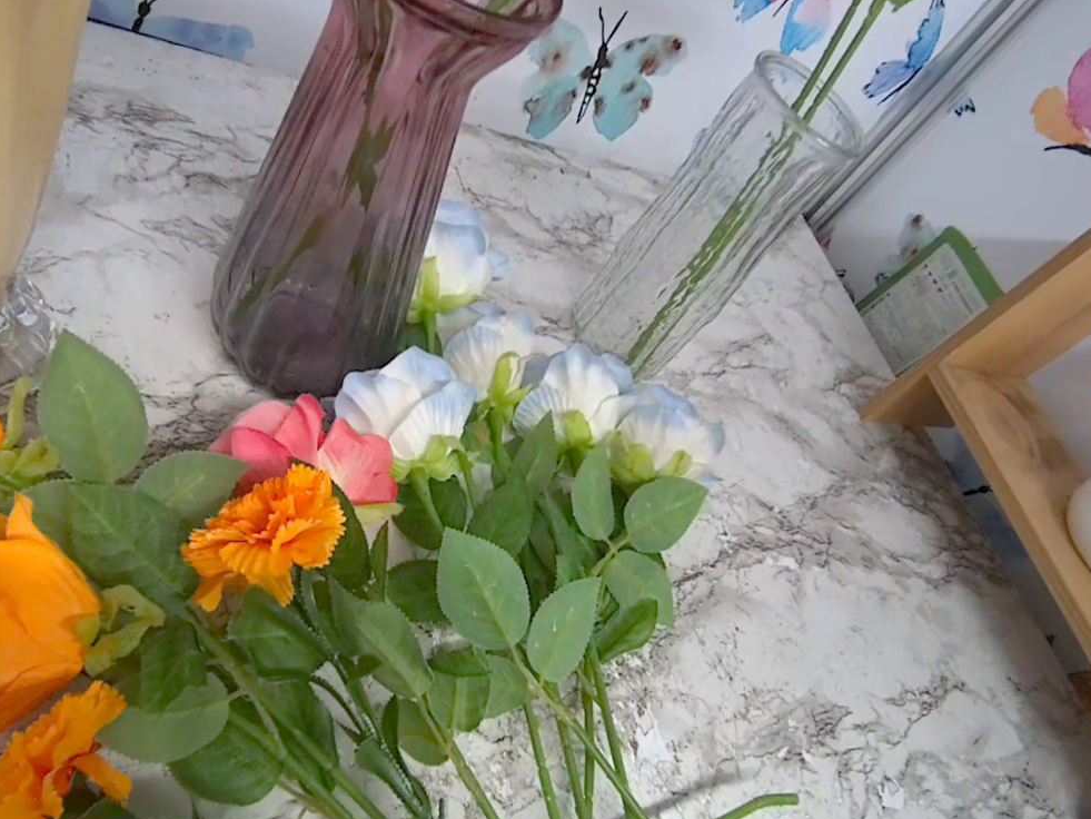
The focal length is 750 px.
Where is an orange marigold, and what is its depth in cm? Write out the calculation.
Location: (275, 534)
Edges: (200, 586), (338, 506)
Apparent size = sqrt((338 - 200)**2 + (586 - 506)**2) = 160 px
Real size ~ 6.2 cm
Distance from the camera = focal length * real size / apparent size = 750 * 6.2 / 160 = 29.1 cm
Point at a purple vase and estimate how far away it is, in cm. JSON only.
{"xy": [319, 265], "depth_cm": 34.9}
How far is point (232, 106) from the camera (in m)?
0.506
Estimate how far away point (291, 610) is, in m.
0.307
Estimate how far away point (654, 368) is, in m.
0.538
